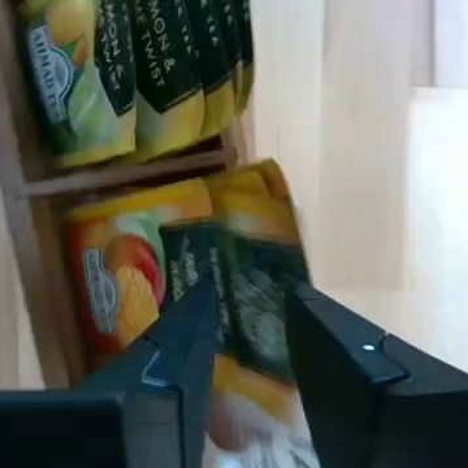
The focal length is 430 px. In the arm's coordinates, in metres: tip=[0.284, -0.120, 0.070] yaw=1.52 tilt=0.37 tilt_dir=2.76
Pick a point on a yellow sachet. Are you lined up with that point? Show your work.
Yellow sachet: pixel (252, 293)
Going straight down, the gripper lands at: (256, 304)
Error right in the image ≈ -0.001 m
Error up in the image ≈ 0.003 m
Image right, in the arm's axes = (cos(yaw), sin(yaw)) = (cos(1.52), sin(1.52)) = (0.051, 0.999)
Image up, in the arm's axes = (-sin(yaw), cos(yaw)) = (-0.999, 0.051)
Move = error right × image right + error up × image up = -0.001 × (0.051, 0.999) + 0.003 × (-0.999, 0.051) = (-0.003, -0.001) m
New position = tip + move = (0.284, -0.120) + (-0.003, -0.001) = (0.281, -0.121) m
Length of the move = √((-0.003)² + (-0.001)²) = 0.003 m
Lined up (within 0.02 m)? 0.003 < 0.02, so yes
